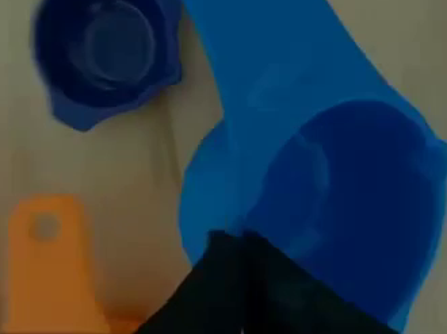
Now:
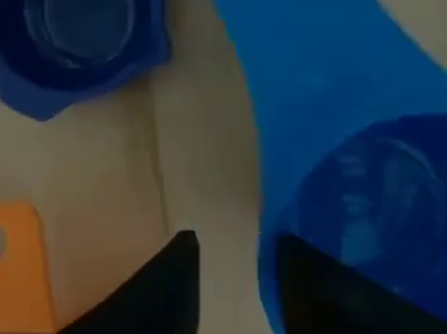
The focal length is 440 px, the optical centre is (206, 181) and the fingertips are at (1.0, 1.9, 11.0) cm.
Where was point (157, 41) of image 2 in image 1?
[172, 67]
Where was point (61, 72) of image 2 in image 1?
[99, 93]
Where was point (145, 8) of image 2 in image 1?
[162, 42]
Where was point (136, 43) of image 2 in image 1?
[155, 70]
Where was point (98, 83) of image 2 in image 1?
[127, 101]
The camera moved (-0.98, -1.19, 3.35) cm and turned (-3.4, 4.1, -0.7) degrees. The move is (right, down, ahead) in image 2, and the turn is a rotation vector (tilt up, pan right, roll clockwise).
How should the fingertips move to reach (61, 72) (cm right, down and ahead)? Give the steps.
Match in image 1: (99, 93)
Lens distortion: small
Corrected for the turn = (99, 93) rotated by (3.4, -4.1, 0.7) degrees = (65, 62)
Shift in y = 62 - 72 = -10 px
Pixels from centre = 62 - 181 = -119 px
Depth = (focal length * move down - pixels from centre * move ahead) / shift = (440 * (-1.19) - (-119) * 3.35) / (-10) = (-523.6 - (-398.65)) / (-10) = -124.95 / (-10) = 12.5 cm
Right of the camera = (x - centre x) * depth / focal length = (61 - 206) * 12.5 / 440 = -4.1 cm
Down from the camera = (y - centre y) * depth / focal length = (72 - 181) * 12.5 / 440 = -3.1 cm
From the fingertips = (right, down, depth) - fingertips = (-4.1, -3.1, 12.5) - (1.0, 1.9, 11.0) = (-5.1, -5.0, 1.5) cm
Between the fingers? no
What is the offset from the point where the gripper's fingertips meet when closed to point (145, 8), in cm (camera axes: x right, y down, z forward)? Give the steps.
Match in image 1: (162, 42)
Lens distortion: small
Corrected for the turn = (162, 42) rotated by (3.4, -4.1, 0.7) degrees = (131, 10)
Shift in x = 131 - 145 = -14 px
Pixels from centre = 131 - 206 = -75 px
Depth = (focal length * move right - pixels from centre * move ahead) / shift = (440 * (-0.98) - (-75) * 3.35) / (-14) = (-431.2 - (-251.25)) / (-14) = -179.95 / (-14) = 12.9 cm
Right of the camera = (x - centre x) * depth / focal length = (145 - 206) * 12.9 / 440 = -1.8 cm
Down from the camera = (y - centre y) * depth / focal length = (8 - 181) * 12.9 / 440 = -5.1 cm
From the fingertips = (right, down, depth) - fingertips = (-1.8, -5.1, 12.9) - (1.0, 1.9, 11.0) = (-2.8, -7.0, 1.9) cm
Between the fingers? no
